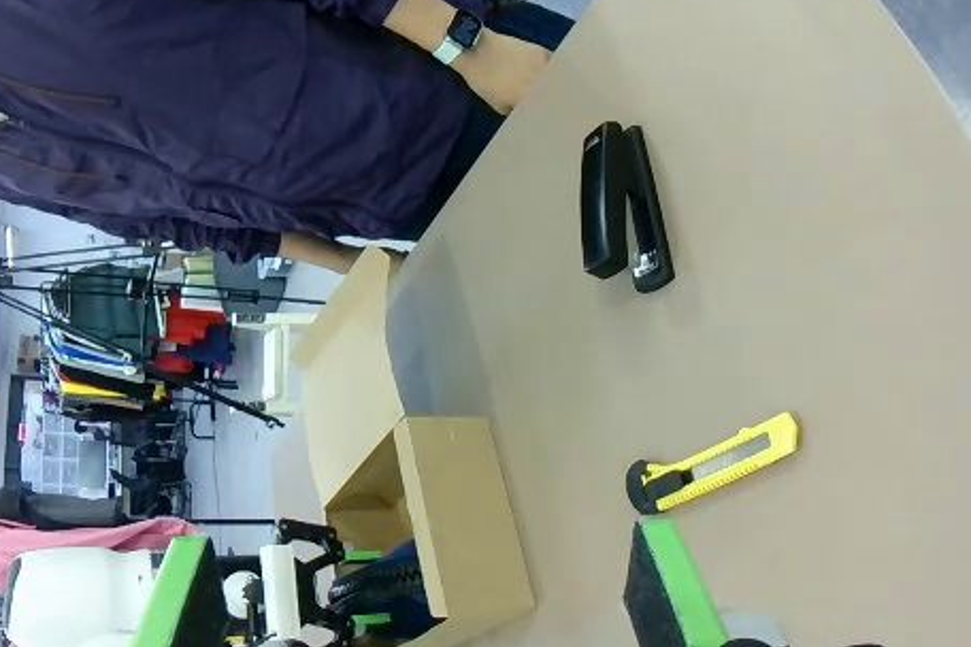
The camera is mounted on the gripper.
[INFO] longest extent of the black stapler (cm): 11.5
[INFO] closest between the yellow-and-black utility knife and the box: yellow-and-black utility knife
